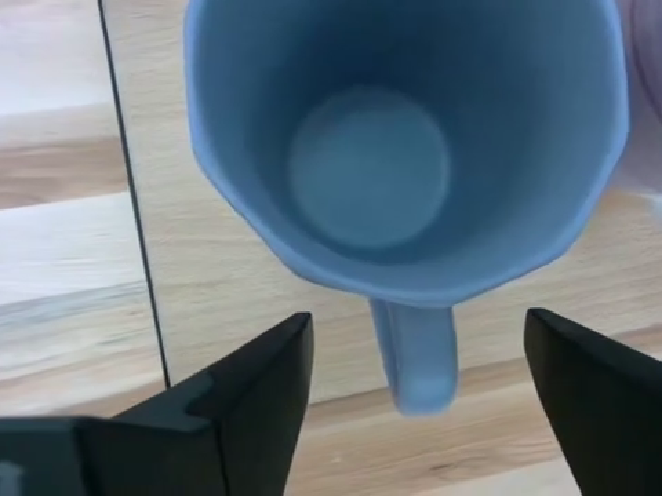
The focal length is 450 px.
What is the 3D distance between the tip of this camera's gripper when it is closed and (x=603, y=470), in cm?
4.8

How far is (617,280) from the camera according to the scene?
22.6 centimetres

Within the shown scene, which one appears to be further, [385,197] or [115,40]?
[115,40]

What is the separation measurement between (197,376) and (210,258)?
15.3 cm

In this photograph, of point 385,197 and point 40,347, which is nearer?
point 385,197

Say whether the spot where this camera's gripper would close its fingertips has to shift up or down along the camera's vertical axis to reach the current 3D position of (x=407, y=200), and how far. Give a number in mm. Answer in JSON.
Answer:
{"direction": "up", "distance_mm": 38}

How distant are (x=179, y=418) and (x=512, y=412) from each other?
209 mm

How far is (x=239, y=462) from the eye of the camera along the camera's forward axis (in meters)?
0.066

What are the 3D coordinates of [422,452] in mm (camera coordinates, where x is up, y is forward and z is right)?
(-104, 222, 47)

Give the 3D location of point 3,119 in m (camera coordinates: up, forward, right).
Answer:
(0.059, 0.221, -0.150)

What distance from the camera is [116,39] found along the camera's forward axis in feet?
0.727

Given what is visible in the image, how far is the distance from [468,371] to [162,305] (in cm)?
15.5

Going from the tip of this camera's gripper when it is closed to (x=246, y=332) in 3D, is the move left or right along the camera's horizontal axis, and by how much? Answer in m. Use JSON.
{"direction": "left", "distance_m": 0.062}

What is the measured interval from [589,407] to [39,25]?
0.879ft

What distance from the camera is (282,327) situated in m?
0.098

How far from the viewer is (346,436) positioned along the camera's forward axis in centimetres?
22.2

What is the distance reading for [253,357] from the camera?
81mm

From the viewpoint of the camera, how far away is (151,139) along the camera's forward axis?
22.1 cm

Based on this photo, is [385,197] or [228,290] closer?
[385,197]

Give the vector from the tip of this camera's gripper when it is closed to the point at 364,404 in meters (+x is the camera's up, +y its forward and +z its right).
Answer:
(-0.058, 0.115, -0.004)

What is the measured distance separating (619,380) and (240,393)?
0.059m

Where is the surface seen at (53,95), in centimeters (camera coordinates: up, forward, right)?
(7.1, 22.1, -12.9)

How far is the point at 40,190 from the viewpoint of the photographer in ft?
0.724

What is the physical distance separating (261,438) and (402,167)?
11.7 centimetres

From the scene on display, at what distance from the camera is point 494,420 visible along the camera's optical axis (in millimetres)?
223
